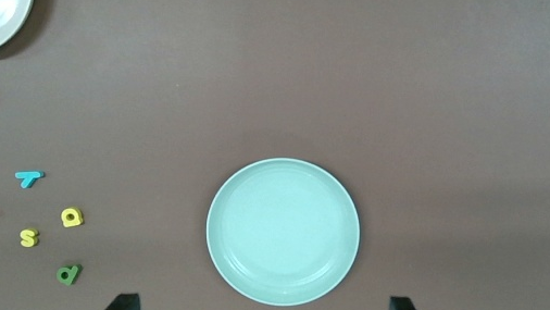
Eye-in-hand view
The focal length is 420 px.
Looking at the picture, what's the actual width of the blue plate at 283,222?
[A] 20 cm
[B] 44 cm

[A] 20 cm

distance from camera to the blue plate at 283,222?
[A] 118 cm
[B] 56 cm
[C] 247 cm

[B] 56 cm

